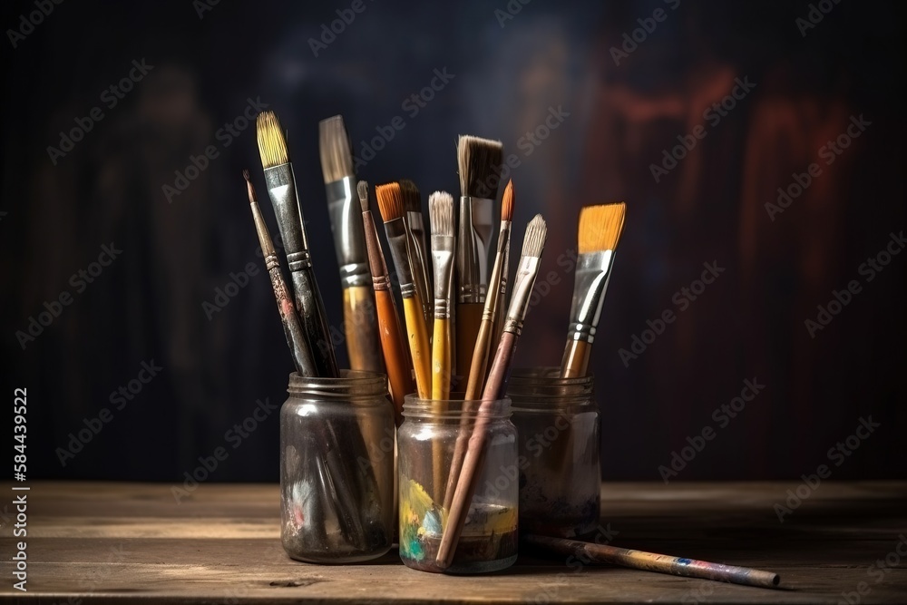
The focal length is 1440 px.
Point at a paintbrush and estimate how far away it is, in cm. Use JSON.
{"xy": [307, 369], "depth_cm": 83.9}
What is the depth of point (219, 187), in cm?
104.1
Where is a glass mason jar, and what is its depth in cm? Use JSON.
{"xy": [336, 468], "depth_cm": 82.8}
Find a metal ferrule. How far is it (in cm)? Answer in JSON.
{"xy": [348, 232], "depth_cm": 89.6}
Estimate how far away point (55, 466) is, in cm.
105.1
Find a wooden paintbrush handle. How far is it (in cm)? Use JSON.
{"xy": [475, 452], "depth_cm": 79.2}
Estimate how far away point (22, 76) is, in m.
1.037
